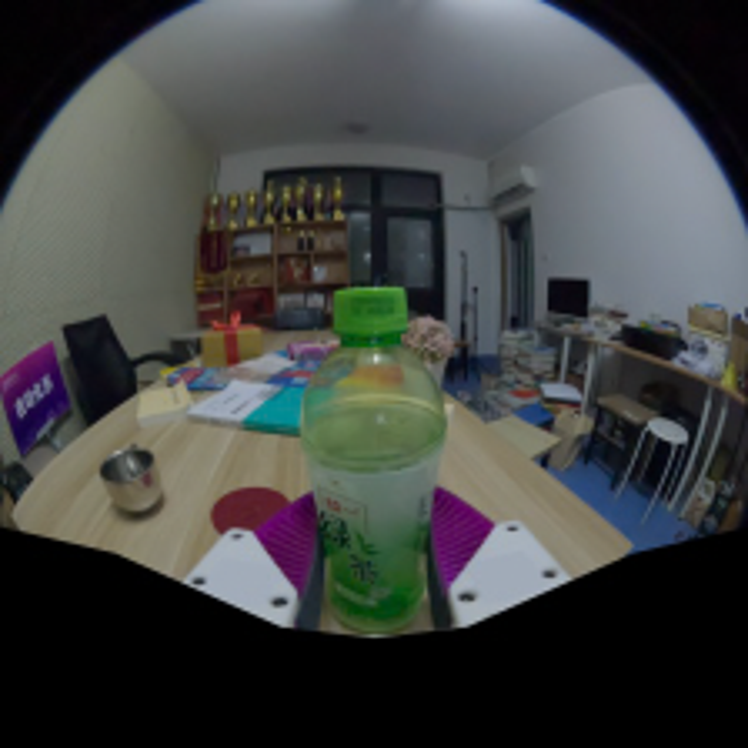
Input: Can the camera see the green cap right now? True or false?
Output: True.
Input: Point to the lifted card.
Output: I don't see the lifted card anywhere in the frame.
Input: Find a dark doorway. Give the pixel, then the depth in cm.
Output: x=409, y=255, 337.1 cm
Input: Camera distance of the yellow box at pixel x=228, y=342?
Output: Approximately 80.4 cm.
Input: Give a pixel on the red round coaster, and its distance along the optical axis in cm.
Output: x=252, y=512, 25.0 cm
